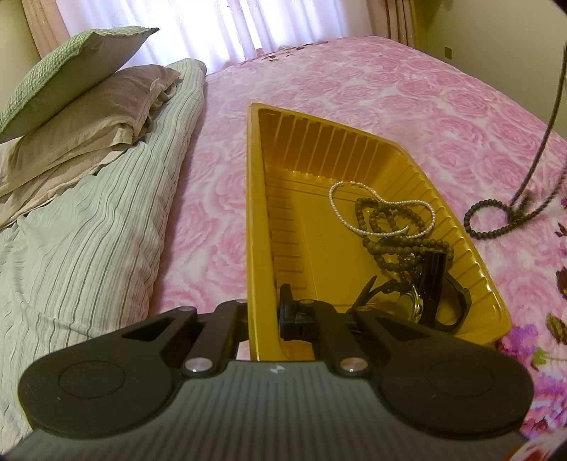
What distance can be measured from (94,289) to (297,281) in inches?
7.65

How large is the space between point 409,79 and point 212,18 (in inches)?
54.42

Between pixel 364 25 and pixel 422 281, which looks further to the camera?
pixel 364 25

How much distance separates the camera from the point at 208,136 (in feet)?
1.87

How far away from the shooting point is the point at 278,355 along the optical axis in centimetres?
9.5

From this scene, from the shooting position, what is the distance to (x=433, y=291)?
0.561ft

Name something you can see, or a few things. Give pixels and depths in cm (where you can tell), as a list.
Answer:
- pearl necklace (383, 209)
- dark bead strand (397, 245)
- yellow plastic tray (354, 142): 29.2 cm
- black watch (436, 294): 17.0 cm
- striped duvet (89, 231): 25.8 cm

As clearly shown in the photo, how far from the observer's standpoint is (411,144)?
37.2 cm

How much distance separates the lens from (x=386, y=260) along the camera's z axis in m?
0.23

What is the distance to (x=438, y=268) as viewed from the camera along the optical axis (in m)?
0.18

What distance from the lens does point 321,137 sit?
28.2 centimetres

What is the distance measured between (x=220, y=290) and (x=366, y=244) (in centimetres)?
16.2

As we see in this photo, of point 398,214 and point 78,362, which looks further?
point 398,214

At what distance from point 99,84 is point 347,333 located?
628mm

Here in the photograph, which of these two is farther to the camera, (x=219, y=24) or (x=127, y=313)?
(x=219, y=24)

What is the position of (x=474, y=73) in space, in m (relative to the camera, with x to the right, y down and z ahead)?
(1.337, -1.021, 1.190)

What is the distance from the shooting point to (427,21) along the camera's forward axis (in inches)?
51.70

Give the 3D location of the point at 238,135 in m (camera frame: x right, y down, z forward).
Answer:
(-0.081, -0.187, 0.530)
